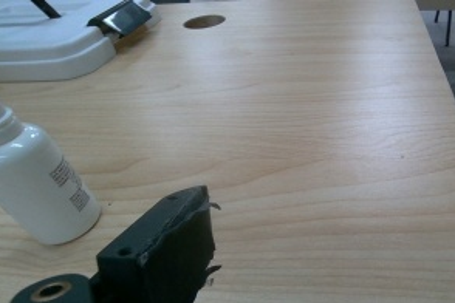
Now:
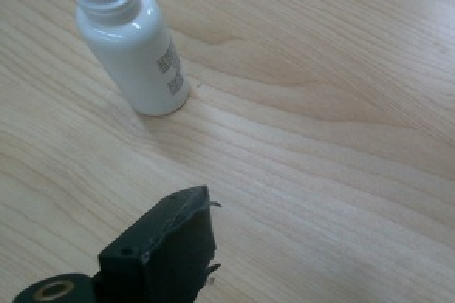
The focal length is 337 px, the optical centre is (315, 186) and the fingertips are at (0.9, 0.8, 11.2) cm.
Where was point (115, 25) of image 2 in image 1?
out of view
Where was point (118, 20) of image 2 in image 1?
out of view
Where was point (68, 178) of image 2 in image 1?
out of view
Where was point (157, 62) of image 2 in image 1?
[49, 175]
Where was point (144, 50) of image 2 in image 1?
[31, 162]
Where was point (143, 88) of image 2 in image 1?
[43, 209]
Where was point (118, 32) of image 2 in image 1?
out of view
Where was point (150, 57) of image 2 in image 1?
[40, 170]
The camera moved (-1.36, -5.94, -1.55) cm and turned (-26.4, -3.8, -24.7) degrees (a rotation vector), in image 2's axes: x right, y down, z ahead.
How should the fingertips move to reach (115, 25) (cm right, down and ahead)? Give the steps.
Same point in image 1: out of view, so can't triangulate
Depth ≈ 11.9 cm
Right of the camera ≈ -7.2 cm
Down from the camera ≈ -5.8 cm
From the fingertips = (right, down, depth) − fingertips = (-7.2, -5.8, 11.9) − (0.9, 0.8, 11.2) = (-8.1, -6.6, 0.7) cm
Would the fingertips close on that exact spot? no
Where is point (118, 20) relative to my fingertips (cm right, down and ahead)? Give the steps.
Same point in image 1: out of view, so can't triangulate
Depth ≈ 11.9 cm
Right of the camera = (x − centre x) × depth / focal length = (118 − 315) × 11.9 / 337 = -7.0 cm
Down from the camera = (y − centre y) × depth / focal length = (20 − 186) × 11.9 / 337 = -5.9 cm
From the fingertips = (right, down, depth) − fingertips = (-7.0, -5.9, 11.9) − (0.9, 0.8, 11.2) = (-7.9, -6.7, 0.7) cm
Would the fingertips close on that exact spot? no
